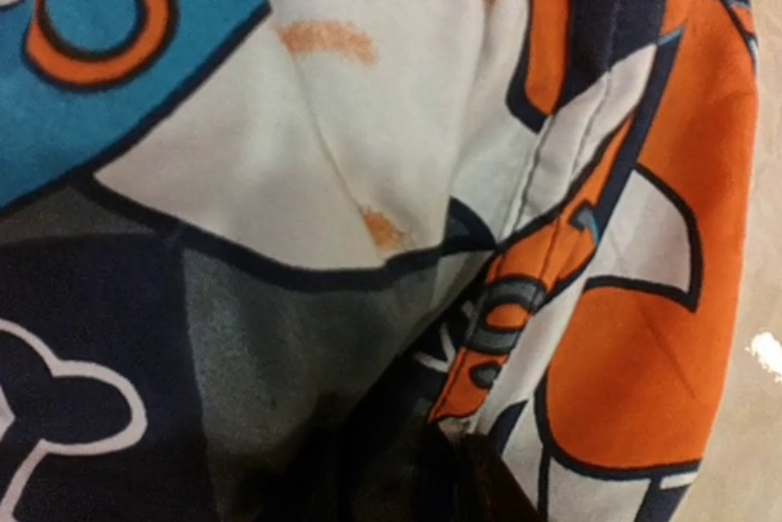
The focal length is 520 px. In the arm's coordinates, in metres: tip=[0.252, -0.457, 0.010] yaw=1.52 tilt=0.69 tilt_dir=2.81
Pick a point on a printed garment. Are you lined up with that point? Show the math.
Printed garment: pixel (399, 110)
Where the gripper would land if lowered vertically: (399, 459)
Error right in the picture ≈ -0.004 m
Error up in the picture ≈ 0.063 m
Picture right, in the arm's axes = (cos(yaw), sin(yaw)) = (cos(1.52), sin(1.52)) = (0.051, 0.999)
Picture up, in the arm's axes = (-sin(yaw), cos(yaw)) = (-0.999, 0.051)
Move = error right × picture right + error up × picture up = -0.004 × (0.051, 0.999) + 0.063 × (-0.999, 0.051) = (-0.063, -0.001) m
New position = tip + move = (0.252, -0.457) + (-0.063, -0.001) = (0.189, -0.458) m
Length of the move = √((-0.063)² + (-0.001)²) = 0.063 m
Lined up (within 0.02 m)? 0.063 ≥ 0.02, so no
